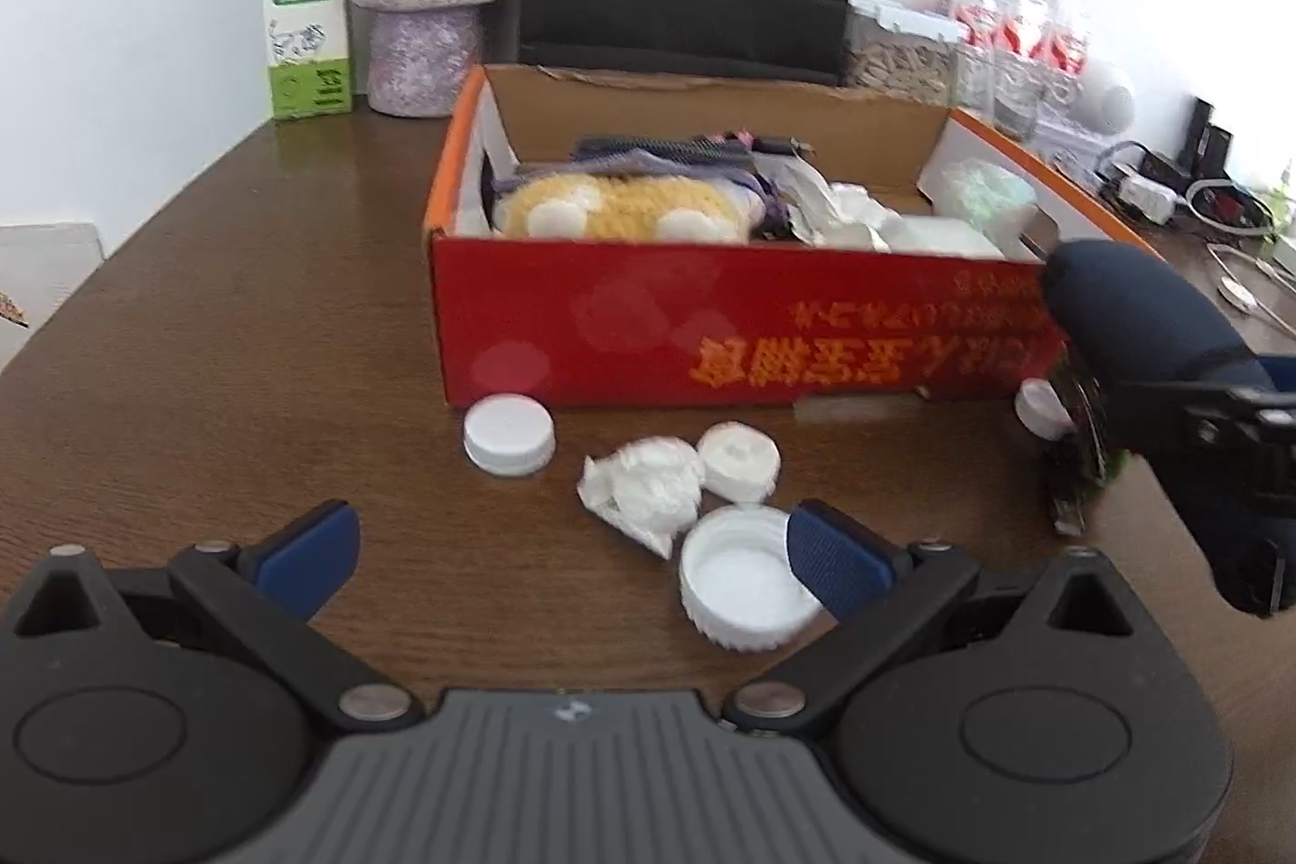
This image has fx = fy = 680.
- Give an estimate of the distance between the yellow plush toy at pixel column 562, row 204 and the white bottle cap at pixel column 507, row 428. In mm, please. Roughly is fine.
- 90 mm.
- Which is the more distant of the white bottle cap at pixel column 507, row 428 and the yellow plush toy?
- The yellow plush toy.
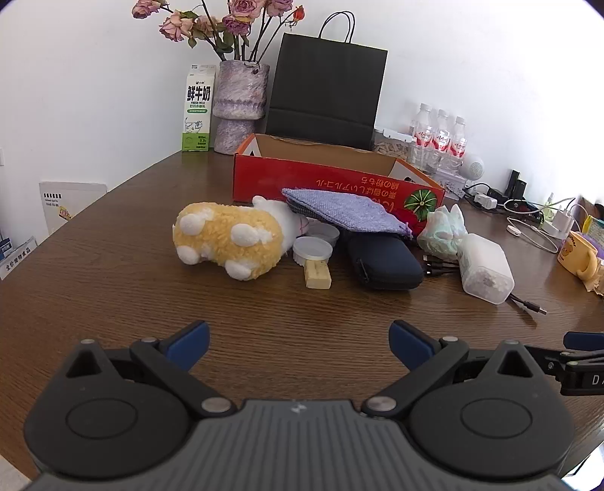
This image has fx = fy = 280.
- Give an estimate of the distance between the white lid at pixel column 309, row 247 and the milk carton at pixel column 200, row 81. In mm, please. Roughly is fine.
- 570 mm.
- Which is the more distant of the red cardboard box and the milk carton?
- The milk carton.
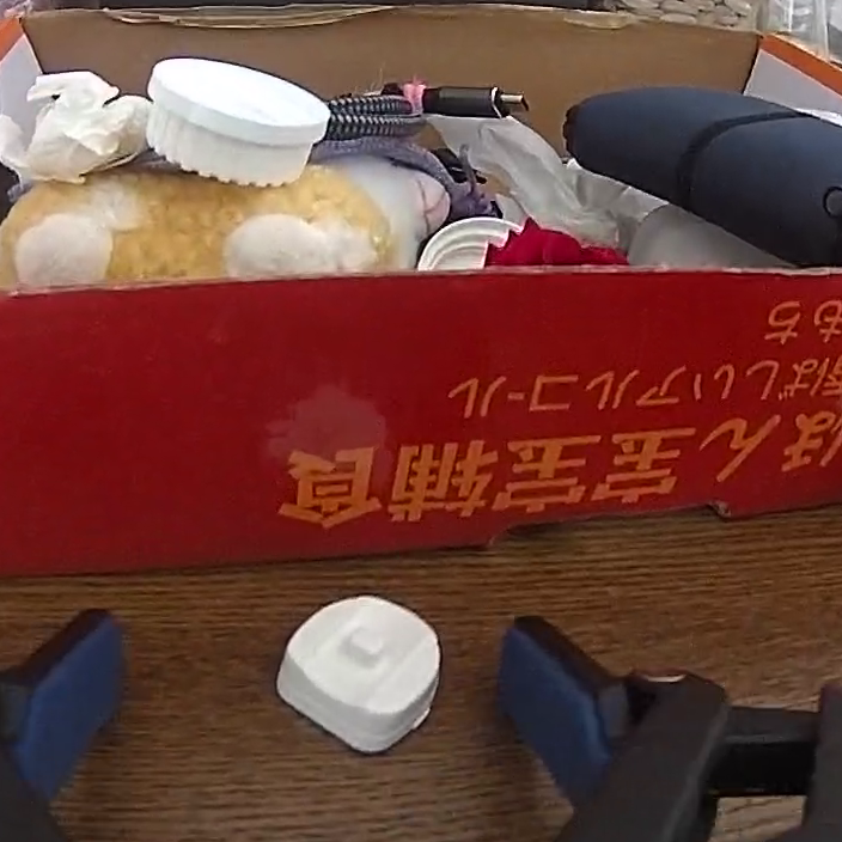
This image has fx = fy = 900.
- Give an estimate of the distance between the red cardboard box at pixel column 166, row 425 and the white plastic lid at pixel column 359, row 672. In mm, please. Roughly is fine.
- 55 mm.
